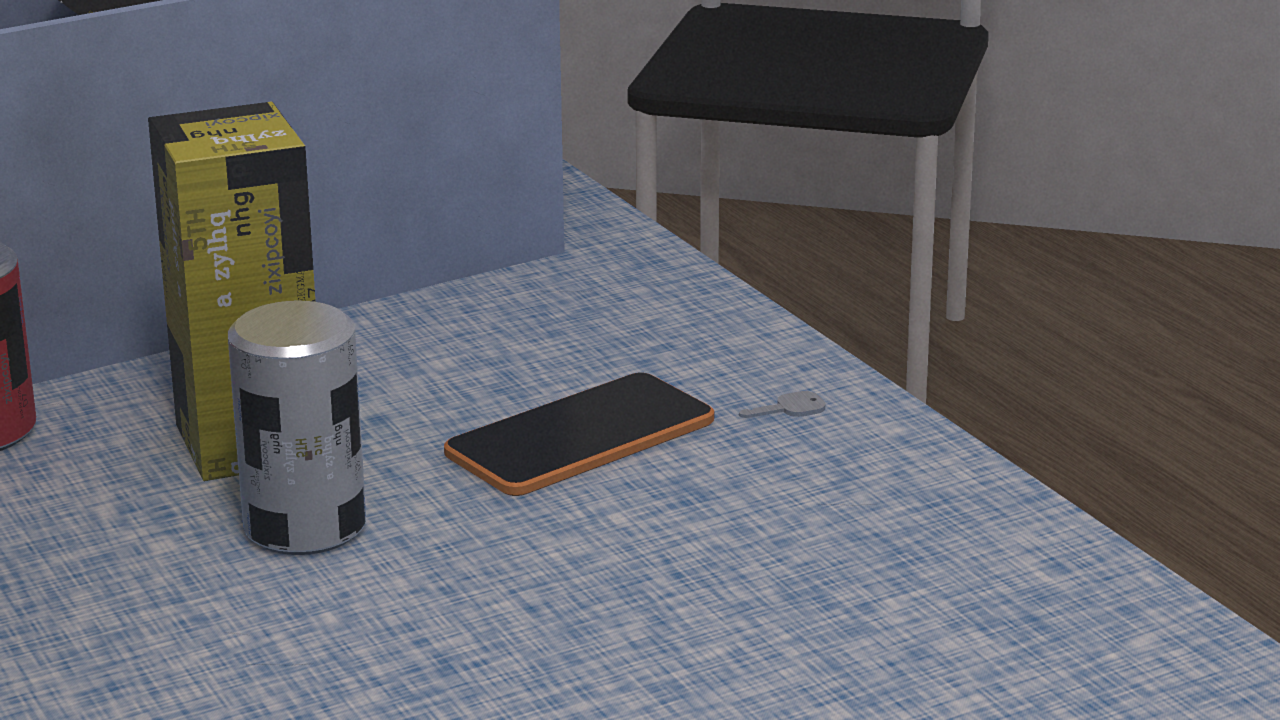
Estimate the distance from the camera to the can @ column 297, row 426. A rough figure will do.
1.4 meters
